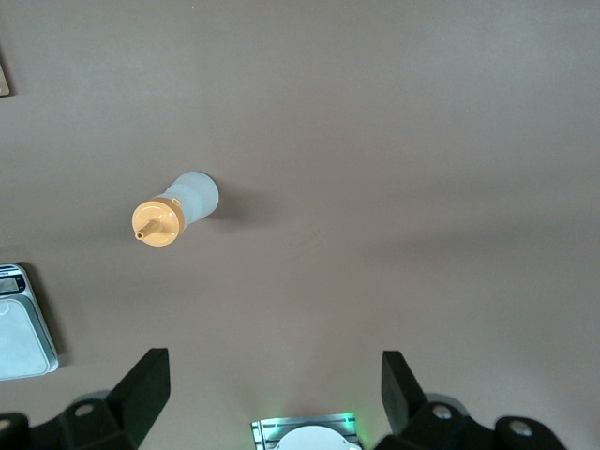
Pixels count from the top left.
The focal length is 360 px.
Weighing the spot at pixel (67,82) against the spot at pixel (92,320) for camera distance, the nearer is the spot at pixel (67,82).
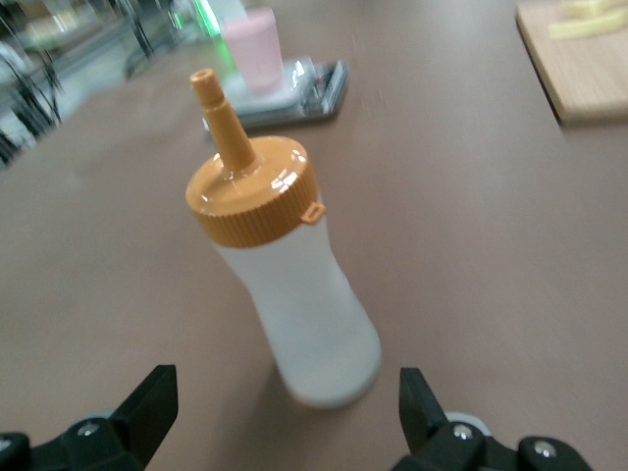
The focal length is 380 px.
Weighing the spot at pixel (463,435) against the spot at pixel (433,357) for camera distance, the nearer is the spot at pixel (463,435).
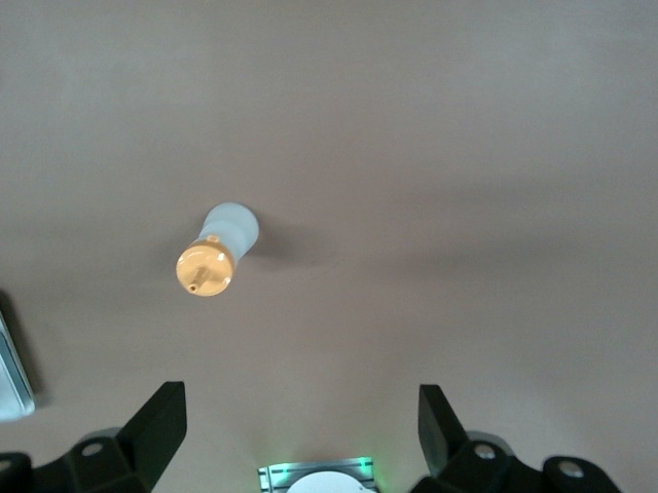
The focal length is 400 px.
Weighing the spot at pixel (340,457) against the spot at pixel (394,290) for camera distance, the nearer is the spot at pixel (394,290).
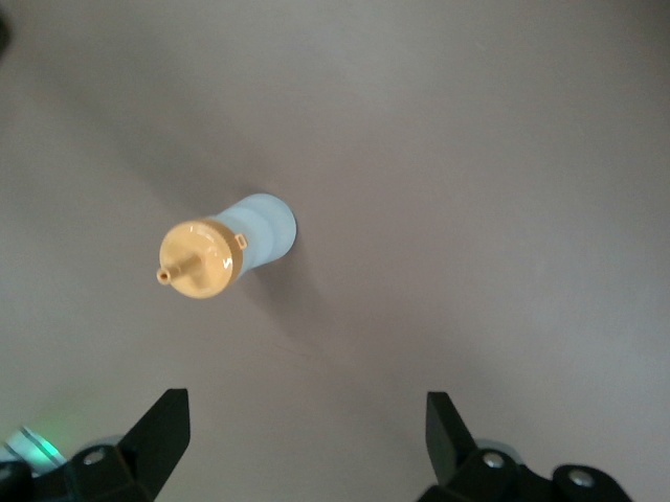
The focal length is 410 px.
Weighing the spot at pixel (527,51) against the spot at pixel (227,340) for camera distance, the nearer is the spot at pixel (527,51).
